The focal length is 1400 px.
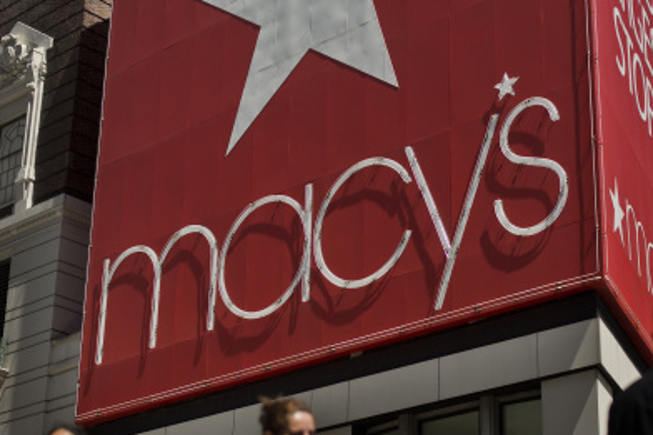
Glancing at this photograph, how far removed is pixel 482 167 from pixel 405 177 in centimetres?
157

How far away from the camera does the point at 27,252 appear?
31.1 meters

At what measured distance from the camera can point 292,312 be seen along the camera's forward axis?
80.5ft

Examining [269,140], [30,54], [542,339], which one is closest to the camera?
[542,339]

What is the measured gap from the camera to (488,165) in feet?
74.1

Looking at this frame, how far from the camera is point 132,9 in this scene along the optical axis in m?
30.9

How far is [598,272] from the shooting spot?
20.9 metres

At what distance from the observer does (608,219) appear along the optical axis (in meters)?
21.5

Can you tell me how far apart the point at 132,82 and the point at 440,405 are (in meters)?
11.2

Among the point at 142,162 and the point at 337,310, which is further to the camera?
the point at 142,162

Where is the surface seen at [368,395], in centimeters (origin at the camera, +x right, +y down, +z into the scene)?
(70, 296, 2310)

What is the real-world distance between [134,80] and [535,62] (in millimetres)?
10328

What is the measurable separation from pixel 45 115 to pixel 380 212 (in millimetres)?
11600

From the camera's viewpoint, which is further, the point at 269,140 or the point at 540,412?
the point at 269,140

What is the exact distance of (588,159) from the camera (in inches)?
850

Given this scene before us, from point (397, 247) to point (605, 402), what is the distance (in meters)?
4.58

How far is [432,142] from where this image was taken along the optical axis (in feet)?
77.2

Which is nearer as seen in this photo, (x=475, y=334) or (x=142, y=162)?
(x=475, y=334)

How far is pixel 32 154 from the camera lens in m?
32.2

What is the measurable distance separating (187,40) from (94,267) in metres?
5.06

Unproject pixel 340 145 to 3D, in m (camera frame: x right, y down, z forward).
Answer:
(0.25, -1.27, 24.98)

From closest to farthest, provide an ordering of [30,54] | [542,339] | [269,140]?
[542,339]
[269,140]
[30,54]

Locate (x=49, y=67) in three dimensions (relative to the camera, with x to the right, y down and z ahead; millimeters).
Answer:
(-6534, -3529, 33054)
